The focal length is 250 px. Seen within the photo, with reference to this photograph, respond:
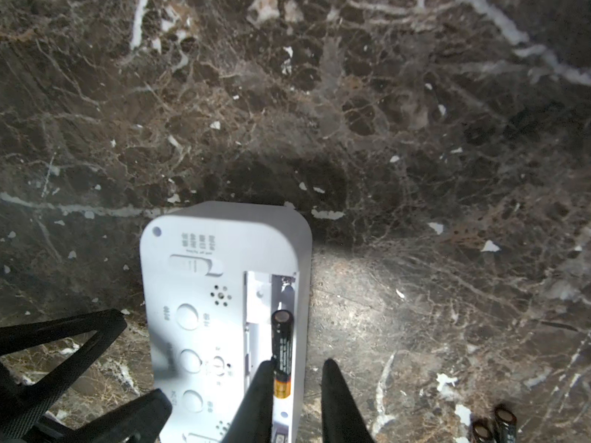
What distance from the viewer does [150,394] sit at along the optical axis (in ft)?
0.358

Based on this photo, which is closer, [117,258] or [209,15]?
[209,15]

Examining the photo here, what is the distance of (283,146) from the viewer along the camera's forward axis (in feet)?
0.456

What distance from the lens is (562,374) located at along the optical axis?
0.440 feet

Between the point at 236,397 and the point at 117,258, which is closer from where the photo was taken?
the point at 236,397

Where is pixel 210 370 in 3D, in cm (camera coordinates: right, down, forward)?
(-4.1, 6.8, 11.9)

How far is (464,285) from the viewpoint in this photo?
0.135 meters

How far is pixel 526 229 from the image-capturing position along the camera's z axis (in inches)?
4.90

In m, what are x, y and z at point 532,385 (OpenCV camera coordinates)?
(0.134, 0.087, 0.138)

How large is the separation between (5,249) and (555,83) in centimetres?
36.0

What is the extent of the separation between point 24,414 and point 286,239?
0.183 m

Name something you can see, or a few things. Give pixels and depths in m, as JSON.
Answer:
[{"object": "table", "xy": [443, 153], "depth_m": 0.125}, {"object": "battery", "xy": [282, 344], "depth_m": 0.109}]

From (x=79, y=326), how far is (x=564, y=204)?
10.71 inches

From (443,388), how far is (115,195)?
0.238 meters

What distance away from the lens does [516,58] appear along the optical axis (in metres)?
0.113

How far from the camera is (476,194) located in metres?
0.126

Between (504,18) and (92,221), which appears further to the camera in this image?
(92,221)

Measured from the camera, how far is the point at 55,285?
0.191 metres
